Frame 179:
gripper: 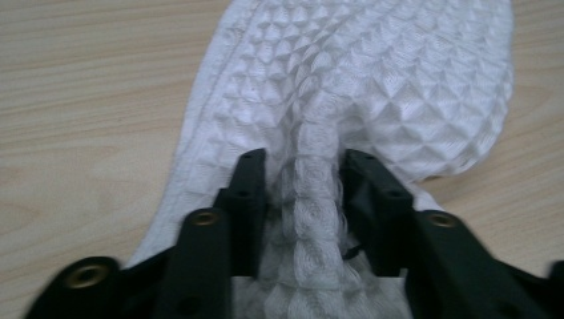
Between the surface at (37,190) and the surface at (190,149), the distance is 68 mm.
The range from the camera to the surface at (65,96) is 137 mm.
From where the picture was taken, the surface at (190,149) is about 100 mm away.
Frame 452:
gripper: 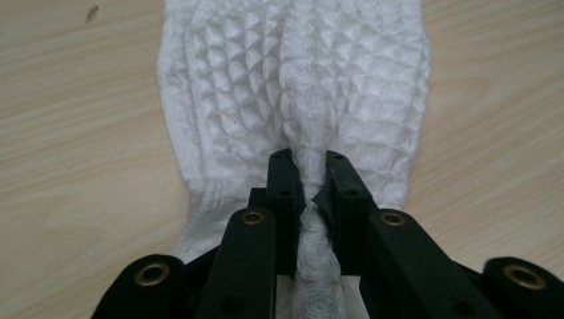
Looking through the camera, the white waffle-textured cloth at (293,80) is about 117 mm away.
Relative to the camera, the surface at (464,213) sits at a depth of 117 mm.
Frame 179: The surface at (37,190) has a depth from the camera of 114 mm.
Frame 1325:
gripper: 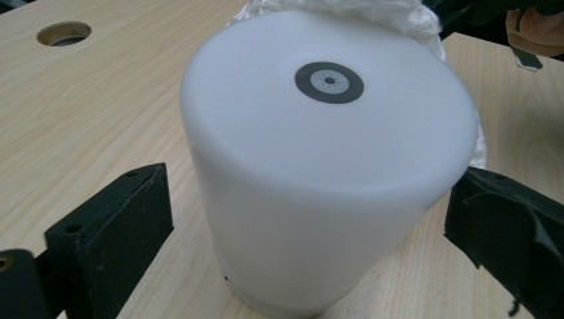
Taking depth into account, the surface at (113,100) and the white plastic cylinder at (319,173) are 240 mm apart.
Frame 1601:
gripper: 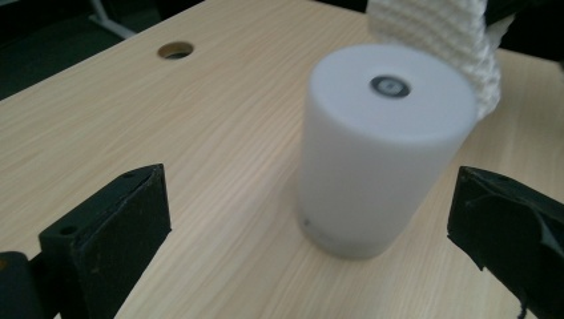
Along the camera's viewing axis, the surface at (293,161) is 267 mm out.
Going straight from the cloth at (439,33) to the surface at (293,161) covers 154 mm.
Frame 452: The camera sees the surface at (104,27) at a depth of 176 mm.
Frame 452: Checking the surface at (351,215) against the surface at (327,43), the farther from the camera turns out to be the surface at (327,43).
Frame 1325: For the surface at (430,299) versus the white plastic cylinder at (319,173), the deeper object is the surface at (430,299).
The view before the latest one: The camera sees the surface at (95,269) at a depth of 60 mm.
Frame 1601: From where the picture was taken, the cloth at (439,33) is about 216 mm away.
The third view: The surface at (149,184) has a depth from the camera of 78 mm.
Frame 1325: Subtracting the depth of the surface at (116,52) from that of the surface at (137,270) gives -208 mm.
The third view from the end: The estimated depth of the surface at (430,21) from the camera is 169 mm.
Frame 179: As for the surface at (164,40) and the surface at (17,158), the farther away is the surface at (164,40).
